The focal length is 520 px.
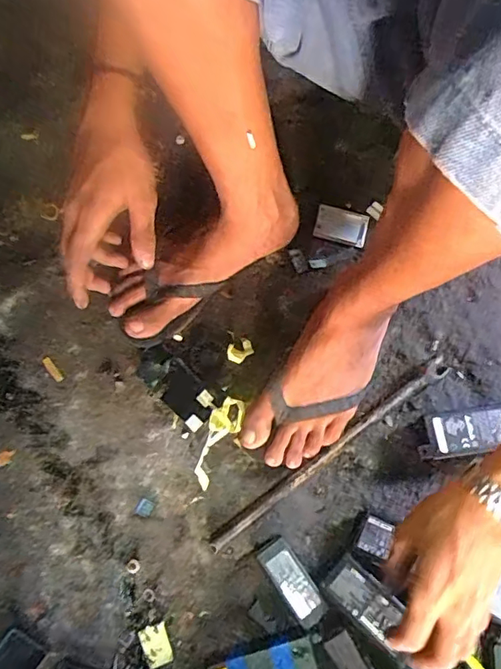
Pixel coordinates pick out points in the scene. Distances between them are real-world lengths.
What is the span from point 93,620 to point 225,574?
13.9 cm

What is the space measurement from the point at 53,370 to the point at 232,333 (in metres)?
0.21

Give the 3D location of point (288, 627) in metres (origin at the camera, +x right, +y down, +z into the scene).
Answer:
(0.038, 0.292, 0.494)

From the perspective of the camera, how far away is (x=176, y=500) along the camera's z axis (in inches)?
21.28

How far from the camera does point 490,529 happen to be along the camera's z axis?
0.37m

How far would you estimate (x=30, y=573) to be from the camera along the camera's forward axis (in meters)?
0.52

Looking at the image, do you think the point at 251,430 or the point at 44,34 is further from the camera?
the point at 44,34

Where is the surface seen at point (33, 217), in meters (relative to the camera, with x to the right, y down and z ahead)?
(-0.276, -0.146, 0.676)

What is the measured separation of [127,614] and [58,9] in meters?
0.75

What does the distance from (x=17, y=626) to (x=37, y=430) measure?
19.6 cm

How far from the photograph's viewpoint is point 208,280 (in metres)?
0.59

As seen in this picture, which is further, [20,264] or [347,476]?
[20,264]

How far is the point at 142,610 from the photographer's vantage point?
1.668 ft

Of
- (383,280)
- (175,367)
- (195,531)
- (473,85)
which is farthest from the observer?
(175,367)

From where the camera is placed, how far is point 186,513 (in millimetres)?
535

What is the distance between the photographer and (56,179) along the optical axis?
0.72 m

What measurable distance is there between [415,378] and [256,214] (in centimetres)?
25.3

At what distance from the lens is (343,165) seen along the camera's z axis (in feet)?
2.37

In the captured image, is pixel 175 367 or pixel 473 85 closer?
pixel 473 85

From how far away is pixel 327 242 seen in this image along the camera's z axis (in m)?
0.66

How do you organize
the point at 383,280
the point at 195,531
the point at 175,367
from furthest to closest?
1. the point at 175,367
2. the point at 195,531
3. the point at 383,280

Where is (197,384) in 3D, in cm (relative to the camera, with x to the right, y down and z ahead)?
(-6.0, 5.8, 58.4)

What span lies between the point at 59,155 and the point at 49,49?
0.430 ft
